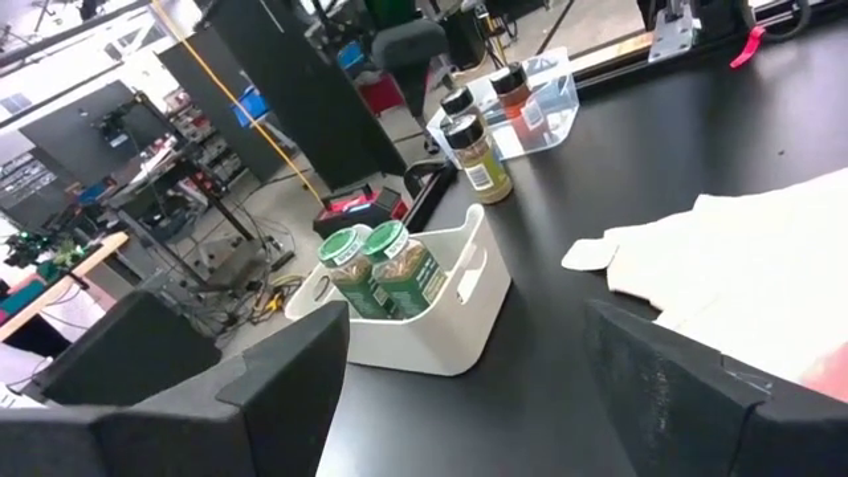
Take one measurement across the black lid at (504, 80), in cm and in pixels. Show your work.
Real span ≈ 4.2 cm
Edge pixels: (493, 87), (523, 70)
Span in pixels = sqrt((523 - 493)^2 + (87 - 70)^2) = 34 px
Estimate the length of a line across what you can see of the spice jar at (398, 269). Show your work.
Real span ≈ 5.3 cm
Edge pixels: (379, 285), (426, 248)
Span in pixels = sqrt((426 - 379)^2 + (285 - 248)^2) = 60 px
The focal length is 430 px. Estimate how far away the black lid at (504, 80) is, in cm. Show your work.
Depth = focal length * real span / span in pixels = 430 * 4.2 / 34 = 53.1 cm
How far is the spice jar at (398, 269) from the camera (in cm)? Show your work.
Depth = focal length * real span / span in pixels = 430 * 5.3 / 60 = 38.0 cm
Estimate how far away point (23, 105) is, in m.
4.007
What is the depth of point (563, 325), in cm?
34.3
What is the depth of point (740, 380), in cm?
6.4
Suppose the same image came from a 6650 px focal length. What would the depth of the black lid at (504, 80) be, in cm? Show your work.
Depth = focal length * real span / span in pixels = 6650 * 4.2 / 34 = 821.5 cm
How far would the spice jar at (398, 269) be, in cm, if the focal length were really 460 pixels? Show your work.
Depth = focal length * real span / span in pixels = 460 * 5.3 / 60 = 40.6 cm
